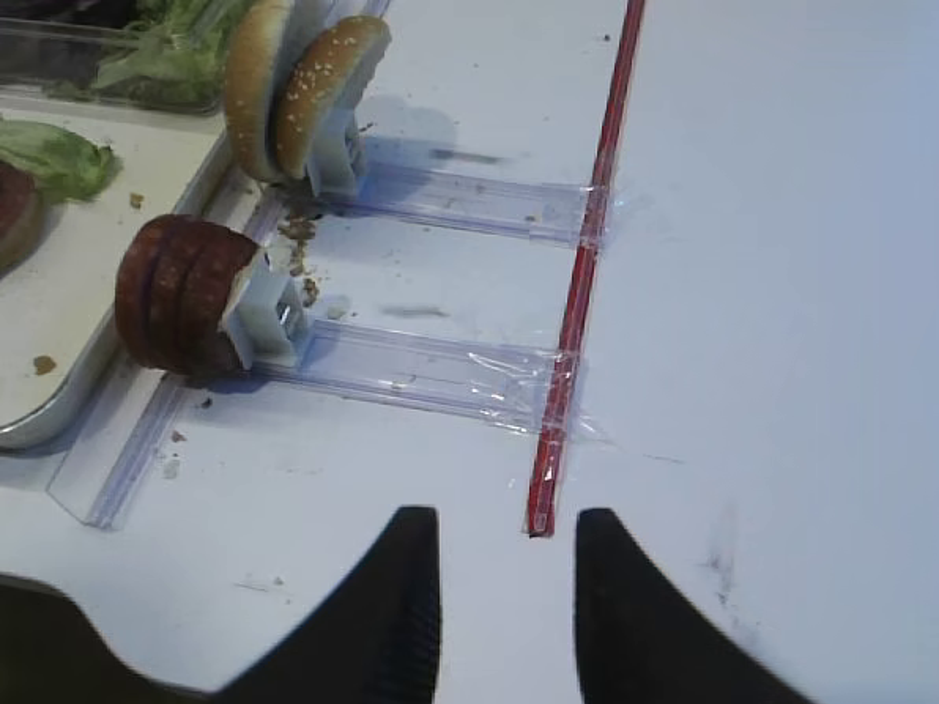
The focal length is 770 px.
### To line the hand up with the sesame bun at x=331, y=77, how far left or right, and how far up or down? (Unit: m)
Left 0.073 metres and up 0.063 metres

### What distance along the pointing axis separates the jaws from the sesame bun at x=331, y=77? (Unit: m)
0.250 metres

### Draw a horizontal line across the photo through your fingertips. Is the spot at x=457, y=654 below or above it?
Below

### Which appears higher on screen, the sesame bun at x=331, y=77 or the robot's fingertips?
The sesame bun at x=331, y=77

